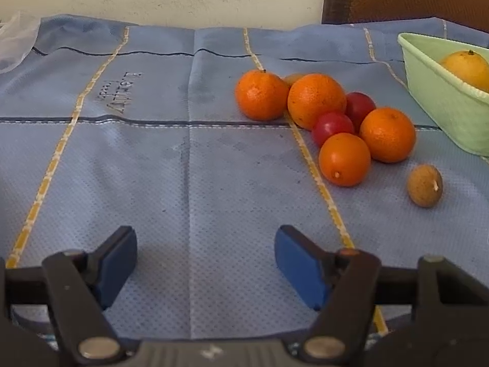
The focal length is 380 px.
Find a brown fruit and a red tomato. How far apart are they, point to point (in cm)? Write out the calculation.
Brown fruit: at (425, 182), depth ≈ 18.7 cm
Red tomato: at (331, 122), depth ≈ 22.6 cm
Gap in the image plane ≈ 5.7 cm
Depth gap = 22.6 − 18.7 = 3.9 cm
Total distance = √(gap in the image plane² + depth gap²) = √(5.7² + 3.9²) = 6.9 cm
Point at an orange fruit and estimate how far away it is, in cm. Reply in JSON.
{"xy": [387, 131], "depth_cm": 21.9}
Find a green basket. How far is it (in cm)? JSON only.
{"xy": [484, 124], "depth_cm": 22.1}
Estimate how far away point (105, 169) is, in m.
0.214
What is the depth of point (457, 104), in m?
0.238
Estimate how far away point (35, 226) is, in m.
0.171
